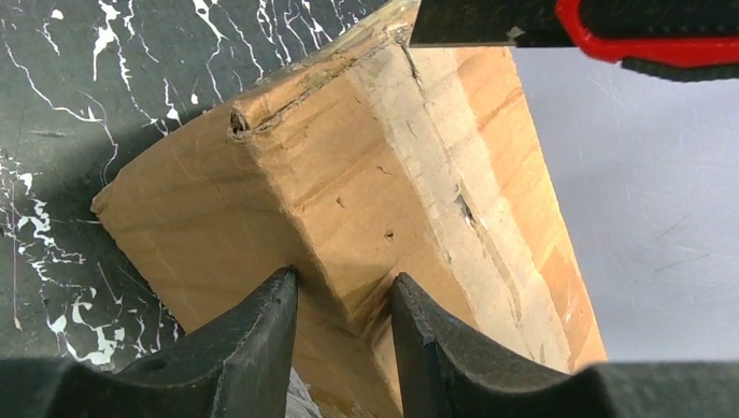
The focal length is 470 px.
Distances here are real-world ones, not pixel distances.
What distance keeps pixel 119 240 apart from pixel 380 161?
18.6 cm

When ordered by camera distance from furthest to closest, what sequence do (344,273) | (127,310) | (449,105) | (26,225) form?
1. (127,310)
2. (26,225)
3. (449,105)
4. (344,273)

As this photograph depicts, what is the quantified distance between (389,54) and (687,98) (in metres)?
0.505

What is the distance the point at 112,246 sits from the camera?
10.70 inches

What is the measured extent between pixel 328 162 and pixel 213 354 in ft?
0.238

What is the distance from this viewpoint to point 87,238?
0.262 metres

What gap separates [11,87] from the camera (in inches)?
9.48

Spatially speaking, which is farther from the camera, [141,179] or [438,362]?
[141,179]

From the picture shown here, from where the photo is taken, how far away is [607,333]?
0.666 metres

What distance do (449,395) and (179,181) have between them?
139mm

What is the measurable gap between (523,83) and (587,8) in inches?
21.48

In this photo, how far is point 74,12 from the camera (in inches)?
10.55

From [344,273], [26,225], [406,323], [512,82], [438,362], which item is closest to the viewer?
[438,362]

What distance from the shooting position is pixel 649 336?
0.631 m

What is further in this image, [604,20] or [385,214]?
[385,214]

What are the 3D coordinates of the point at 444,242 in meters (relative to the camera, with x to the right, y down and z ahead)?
(0.028, 0.013, 0.175)

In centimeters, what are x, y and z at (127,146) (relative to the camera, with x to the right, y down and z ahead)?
(-15.1, -3.9, 28.4)

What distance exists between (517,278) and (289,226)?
0.391 ft

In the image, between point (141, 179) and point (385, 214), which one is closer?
point (385, 214)

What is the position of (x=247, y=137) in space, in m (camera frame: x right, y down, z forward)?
(-0.032, -0.019, 0.123)

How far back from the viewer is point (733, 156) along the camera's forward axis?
51.4 centimetres

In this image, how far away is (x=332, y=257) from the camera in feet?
0.457

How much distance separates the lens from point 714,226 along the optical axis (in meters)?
0.541
